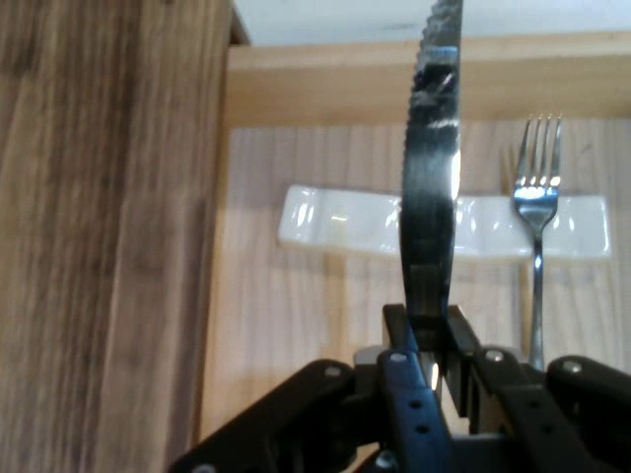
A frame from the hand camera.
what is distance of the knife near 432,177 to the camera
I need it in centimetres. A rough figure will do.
16 cm
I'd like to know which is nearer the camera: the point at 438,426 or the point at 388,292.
the point at 438,426
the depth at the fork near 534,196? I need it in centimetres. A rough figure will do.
38 cm
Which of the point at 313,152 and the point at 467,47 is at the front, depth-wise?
the point at 467,47
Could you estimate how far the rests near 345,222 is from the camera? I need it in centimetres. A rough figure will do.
41 cm
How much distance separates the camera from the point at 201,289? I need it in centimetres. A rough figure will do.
32 cm
